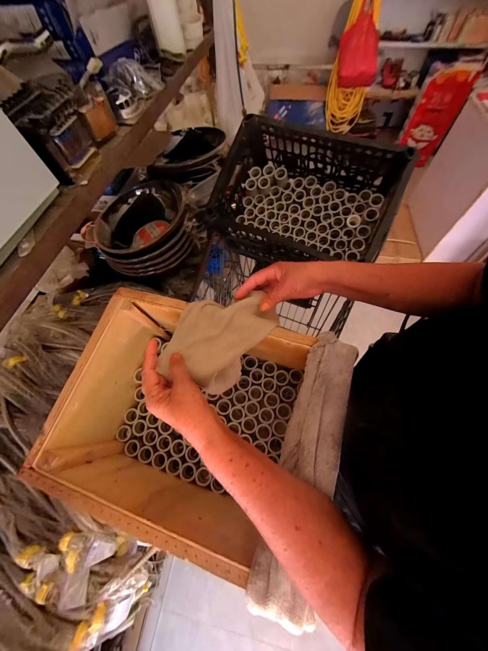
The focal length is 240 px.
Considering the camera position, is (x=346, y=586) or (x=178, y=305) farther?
(x=178, y=305)

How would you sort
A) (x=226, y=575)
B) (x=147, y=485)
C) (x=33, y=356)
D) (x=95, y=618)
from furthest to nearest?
(x=33, y=356) > (x=95, y=618) > (x=147, y=485) > (x=226, y=575)

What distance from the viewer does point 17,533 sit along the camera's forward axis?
0.511m

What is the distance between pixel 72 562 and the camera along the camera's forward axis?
492 mm

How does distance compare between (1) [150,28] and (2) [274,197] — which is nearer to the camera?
(2) [274,197]

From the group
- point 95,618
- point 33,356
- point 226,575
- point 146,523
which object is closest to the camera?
point 226,575

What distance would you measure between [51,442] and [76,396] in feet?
0.222

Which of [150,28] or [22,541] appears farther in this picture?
[150,28]

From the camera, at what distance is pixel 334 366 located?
336mm

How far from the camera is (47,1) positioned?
0.483 meters

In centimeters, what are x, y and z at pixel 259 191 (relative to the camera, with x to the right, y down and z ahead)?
(4.3, -37.9, 66.9)

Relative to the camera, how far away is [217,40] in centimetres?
89.0

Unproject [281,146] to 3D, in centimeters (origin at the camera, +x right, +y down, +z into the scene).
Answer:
(9.6, -45.6, 60.0)

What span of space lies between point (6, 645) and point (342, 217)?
1141 mm

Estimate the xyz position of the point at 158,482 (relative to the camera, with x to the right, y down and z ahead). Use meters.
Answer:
(-0.150, 0.276, 0.414)

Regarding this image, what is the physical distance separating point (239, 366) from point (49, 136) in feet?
1.492

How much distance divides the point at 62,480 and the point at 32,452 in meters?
0.064

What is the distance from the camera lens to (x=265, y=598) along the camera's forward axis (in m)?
0.250

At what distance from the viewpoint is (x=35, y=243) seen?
32.4 cm

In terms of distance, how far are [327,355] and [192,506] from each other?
1.021 ft

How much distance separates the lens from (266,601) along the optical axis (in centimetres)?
24.8

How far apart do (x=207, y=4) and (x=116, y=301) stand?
121.4 cm

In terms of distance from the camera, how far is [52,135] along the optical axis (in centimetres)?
36.5
